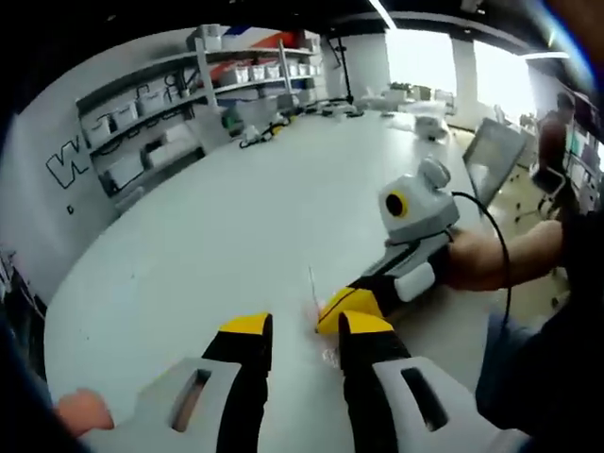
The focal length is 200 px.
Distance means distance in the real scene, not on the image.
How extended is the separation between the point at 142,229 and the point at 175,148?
1848 mm

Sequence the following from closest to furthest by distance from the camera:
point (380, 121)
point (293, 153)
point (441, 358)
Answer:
point (441, 358) < point (293, 153) < point (380, 121)

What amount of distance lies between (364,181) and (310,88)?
168.53 inches

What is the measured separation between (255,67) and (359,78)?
3.297 m

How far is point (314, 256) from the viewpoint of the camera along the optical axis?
0.986ft

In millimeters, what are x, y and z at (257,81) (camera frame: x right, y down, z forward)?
(-707, -2105, 2271)

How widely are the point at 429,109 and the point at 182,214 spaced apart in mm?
964

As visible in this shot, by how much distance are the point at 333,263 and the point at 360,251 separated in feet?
0.153

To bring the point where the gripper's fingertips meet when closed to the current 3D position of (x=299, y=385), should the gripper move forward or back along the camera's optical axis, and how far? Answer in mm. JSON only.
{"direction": "forward", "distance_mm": 35}

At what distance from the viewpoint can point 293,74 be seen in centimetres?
285.8

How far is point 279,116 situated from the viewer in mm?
1205

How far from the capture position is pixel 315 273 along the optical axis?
0.276m

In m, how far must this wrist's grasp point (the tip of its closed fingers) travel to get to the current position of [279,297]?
0.140

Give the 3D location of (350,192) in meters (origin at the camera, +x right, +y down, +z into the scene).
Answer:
(0.097, -0.073, 0.422)

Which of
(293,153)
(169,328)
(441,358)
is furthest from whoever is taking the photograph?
(293,153)

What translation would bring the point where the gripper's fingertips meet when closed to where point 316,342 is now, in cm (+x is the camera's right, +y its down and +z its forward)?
(1.5, 8.0, 7.4)

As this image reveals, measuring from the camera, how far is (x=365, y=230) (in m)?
0.325

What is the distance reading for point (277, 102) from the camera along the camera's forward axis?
2970 mm

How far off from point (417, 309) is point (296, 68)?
410.2cm

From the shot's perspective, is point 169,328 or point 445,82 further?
point 445,82

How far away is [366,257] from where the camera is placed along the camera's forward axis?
0.281 meters

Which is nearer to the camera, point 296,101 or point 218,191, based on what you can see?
point 218,191

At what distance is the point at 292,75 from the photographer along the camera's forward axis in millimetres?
2851

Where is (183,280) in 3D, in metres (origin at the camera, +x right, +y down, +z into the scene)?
(-0.218, 0.096, 0.298)

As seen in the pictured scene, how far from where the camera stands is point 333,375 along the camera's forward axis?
164 millimetres

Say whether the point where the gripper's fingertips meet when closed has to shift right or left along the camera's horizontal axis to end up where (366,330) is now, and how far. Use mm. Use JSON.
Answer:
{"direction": "right", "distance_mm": 32}

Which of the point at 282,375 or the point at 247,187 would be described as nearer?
the point at 282,375
